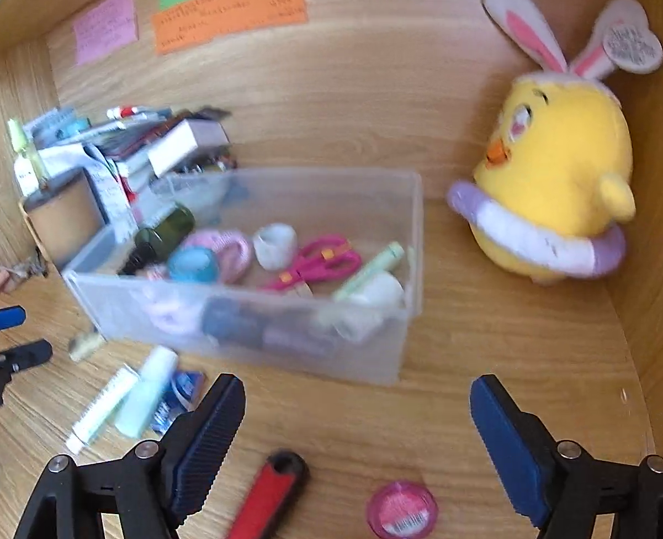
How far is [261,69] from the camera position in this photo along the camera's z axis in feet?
1.108

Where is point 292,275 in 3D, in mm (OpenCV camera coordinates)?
(-32, 5, 279)

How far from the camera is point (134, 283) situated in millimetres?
189

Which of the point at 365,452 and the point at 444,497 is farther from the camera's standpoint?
the point at 365,452

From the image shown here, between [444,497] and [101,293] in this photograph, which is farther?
[101,293]

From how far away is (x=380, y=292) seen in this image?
22.8 centimetres

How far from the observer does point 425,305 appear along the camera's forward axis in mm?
257

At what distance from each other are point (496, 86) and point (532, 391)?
289 mm

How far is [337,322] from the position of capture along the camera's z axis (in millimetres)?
172

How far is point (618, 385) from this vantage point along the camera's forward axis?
0.171m

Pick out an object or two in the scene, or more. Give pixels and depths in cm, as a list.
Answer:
- pink round pot (402, 512): 13.2 cm
- red-handled knife (252, 528): 12.9 cm

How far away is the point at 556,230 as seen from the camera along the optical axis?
19.4 centimetres

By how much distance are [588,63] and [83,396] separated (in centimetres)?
48.4

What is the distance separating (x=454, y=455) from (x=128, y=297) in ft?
0.747

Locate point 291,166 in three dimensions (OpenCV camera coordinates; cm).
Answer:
(-5.0, -12.7, 40.5)

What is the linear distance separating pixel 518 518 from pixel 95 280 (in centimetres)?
30.1

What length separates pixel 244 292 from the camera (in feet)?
0.574

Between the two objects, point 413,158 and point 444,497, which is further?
point 413,158
